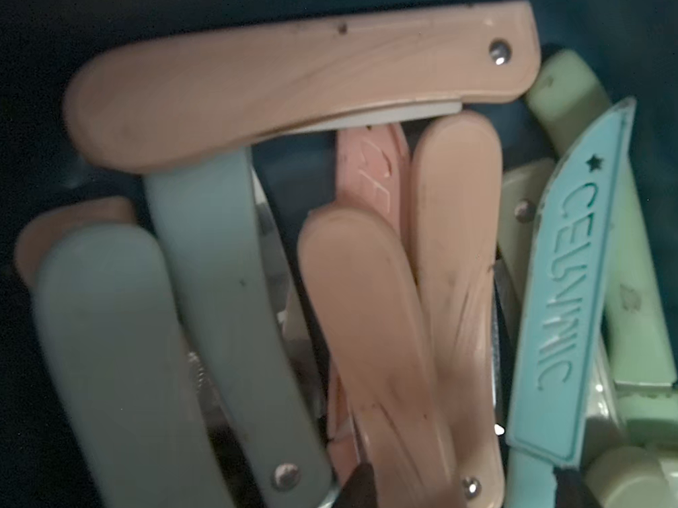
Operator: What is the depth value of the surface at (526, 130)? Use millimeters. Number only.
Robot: 107
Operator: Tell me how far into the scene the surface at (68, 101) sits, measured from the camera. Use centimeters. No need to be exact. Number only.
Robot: 10
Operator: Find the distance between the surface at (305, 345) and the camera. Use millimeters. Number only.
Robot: 114
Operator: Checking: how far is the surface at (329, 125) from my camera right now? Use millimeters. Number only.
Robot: 101
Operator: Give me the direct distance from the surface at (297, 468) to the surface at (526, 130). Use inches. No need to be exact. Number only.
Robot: 4
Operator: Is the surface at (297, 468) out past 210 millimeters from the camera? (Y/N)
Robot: N
